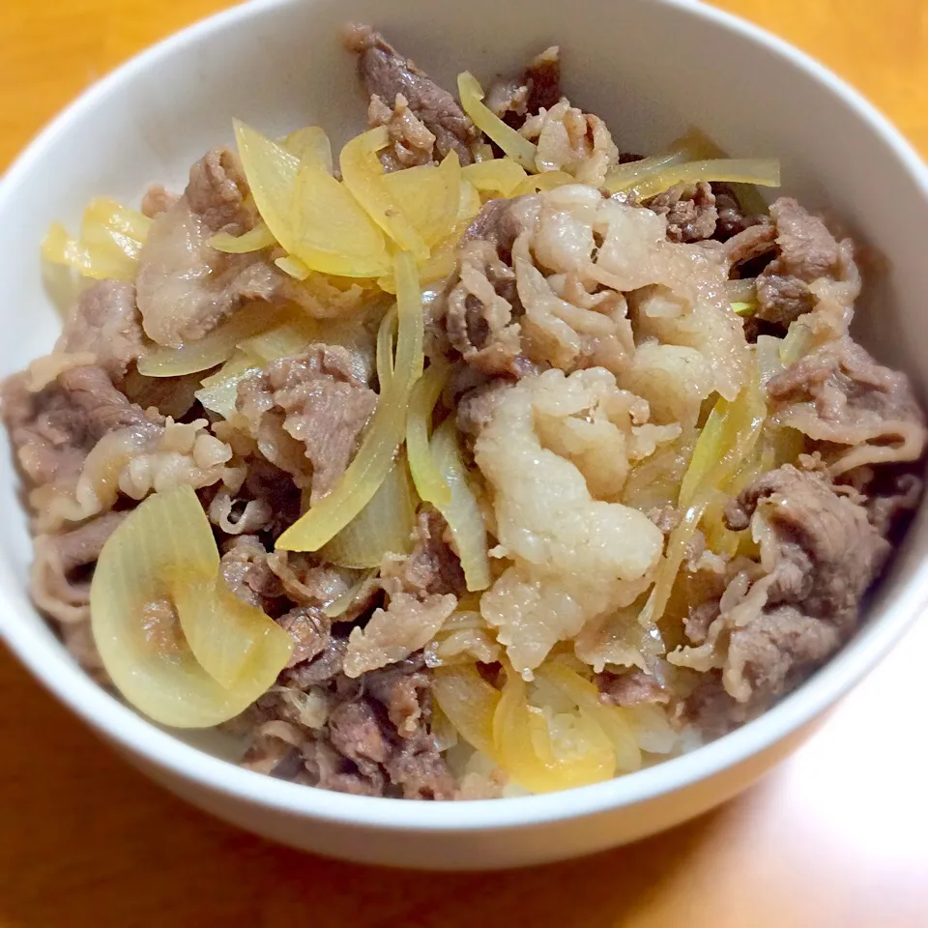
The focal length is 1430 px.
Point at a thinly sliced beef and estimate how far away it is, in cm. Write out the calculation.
Position in the image: (791, 588)
Edge pixels: (733, 723), (835, 487)
Size in the image = sqrt((835 - 733)^2 + (723 - 487)^2) = 257 px
True size: about 3.7 cm
Distance = focal length * true size / size in the image = 1430 * 3.7 / 257 = 20.6 cm
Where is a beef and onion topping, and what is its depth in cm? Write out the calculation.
Position in the image: (462, 446)
Edge pixels: (15, 452), (922, 439)
Size in the image = sqrt((922 - 15)^2 + (452 - 439)^2) = 907 px
True size: about 13.8 cm
Distance = focal length * true size / size in the image = 1430 * 13.8 / 907 = 21.8 cm
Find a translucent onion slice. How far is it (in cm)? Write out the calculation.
Position in the image: (378, 428)
Edge pixels: (317, 550), (413, 257)
Size in the image = sqrt((413 - 317)^2 + (550 - 257)^2) = 308 px
True size: about 4.7 cm
Distance = focal length * true size / size in the image = 1430 * 4.7 / 308 = 21.8 cm
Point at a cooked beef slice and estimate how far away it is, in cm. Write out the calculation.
Position in the image: (415, 92)
Edge pixels: (348, 31), (473, 156)
Size in the image = sqrt((473 - 348)^2 + (156 - 31)^2) = 177 px
True size: about 3.2 cm
Distance = focal length * true size / size in the image = 1430 * 3.2 / 177 = 25.9 cm
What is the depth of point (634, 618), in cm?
21.5
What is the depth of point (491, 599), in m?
0.21
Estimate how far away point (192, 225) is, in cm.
24.1
